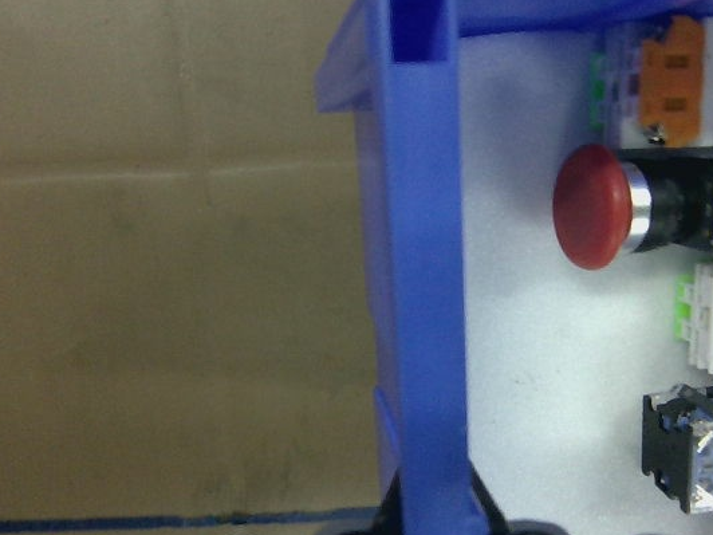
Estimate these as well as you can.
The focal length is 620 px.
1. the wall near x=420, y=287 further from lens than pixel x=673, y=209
no
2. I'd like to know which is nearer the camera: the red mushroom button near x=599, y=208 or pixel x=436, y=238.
That's pixel x=436, y=238.
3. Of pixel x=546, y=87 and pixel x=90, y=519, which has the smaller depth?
Pixel x=546, y=87, it seems.
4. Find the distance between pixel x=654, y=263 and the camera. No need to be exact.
The camera is 207mm from pixel x=654, y=263.
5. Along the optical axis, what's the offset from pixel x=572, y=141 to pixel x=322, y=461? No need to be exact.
Roughly 204mm farther from the camera.
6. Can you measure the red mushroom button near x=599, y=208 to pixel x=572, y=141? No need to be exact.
Best guess: 31mm.
